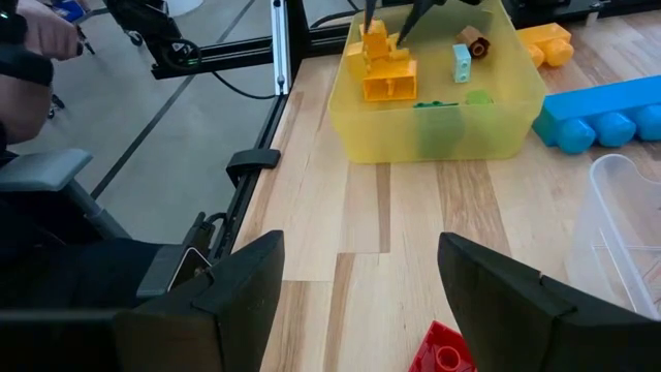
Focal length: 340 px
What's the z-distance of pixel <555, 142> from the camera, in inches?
Maybe 12.2 inches.
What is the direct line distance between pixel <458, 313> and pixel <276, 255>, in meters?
~0.053 meters
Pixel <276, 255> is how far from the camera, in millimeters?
Roughly 93 millimeters.
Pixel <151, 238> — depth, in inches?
Close to 60.7 inches.
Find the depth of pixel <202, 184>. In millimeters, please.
Close to 1741 millimeters.
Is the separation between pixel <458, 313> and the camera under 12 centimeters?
yes
